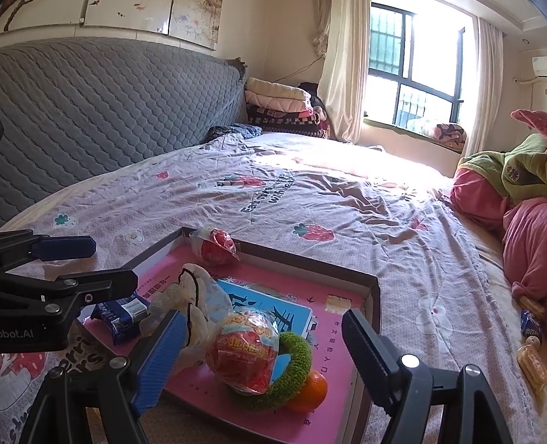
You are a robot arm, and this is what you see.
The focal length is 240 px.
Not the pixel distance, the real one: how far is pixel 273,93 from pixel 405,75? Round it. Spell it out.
two hundred twenty-eight centimetres
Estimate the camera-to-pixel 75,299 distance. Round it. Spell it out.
eight centimetres
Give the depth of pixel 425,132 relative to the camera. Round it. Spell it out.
two hundred forty centimetres
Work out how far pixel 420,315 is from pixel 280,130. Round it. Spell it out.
one hundred seventy-nine centimetres
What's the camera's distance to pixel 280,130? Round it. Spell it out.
one hundred eighty-three centimetres
